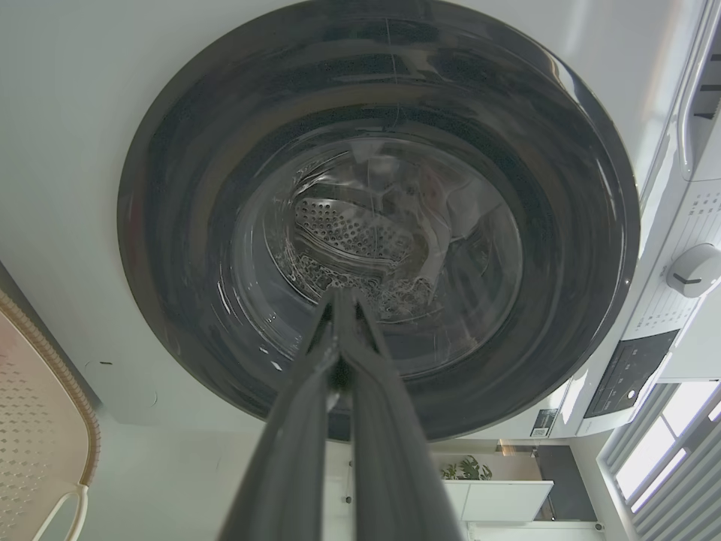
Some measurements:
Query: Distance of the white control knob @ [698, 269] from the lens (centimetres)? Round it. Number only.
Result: 32
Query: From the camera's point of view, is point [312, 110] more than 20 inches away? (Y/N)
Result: N
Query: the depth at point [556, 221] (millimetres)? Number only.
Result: 334
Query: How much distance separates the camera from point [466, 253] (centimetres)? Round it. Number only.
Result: 40
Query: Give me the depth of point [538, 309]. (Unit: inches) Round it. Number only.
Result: 15
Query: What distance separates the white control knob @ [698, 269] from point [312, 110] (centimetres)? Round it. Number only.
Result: 35
